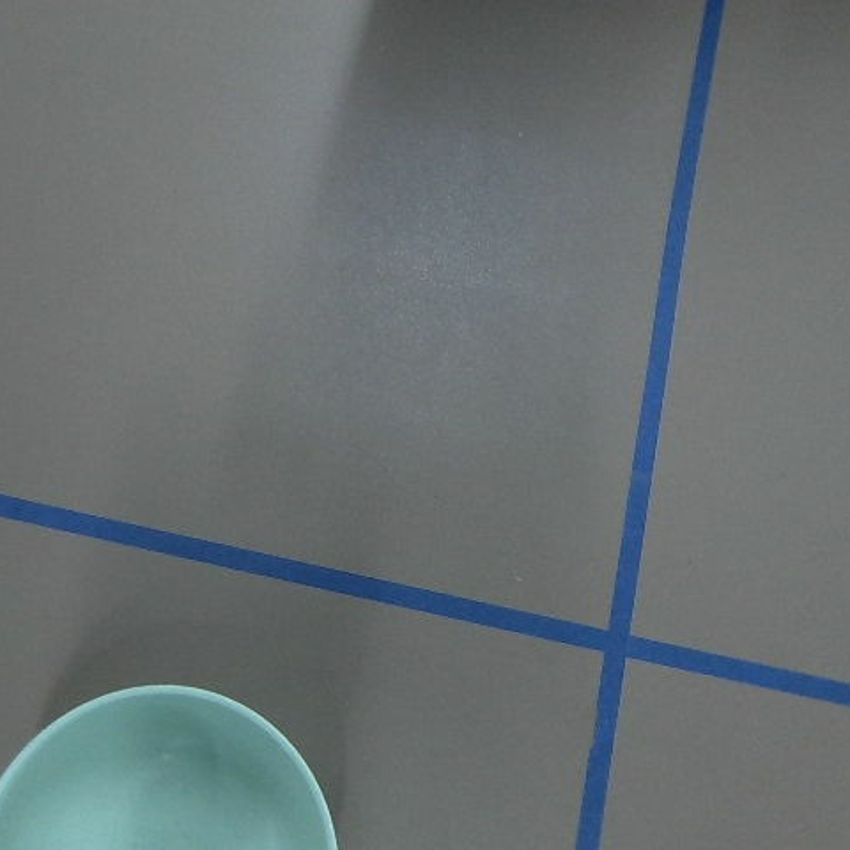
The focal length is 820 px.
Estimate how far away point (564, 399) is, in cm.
40.0
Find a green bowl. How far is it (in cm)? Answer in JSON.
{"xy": [156, 765], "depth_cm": 35.2}
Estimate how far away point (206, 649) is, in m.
0.369
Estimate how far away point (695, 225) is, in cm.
42.3
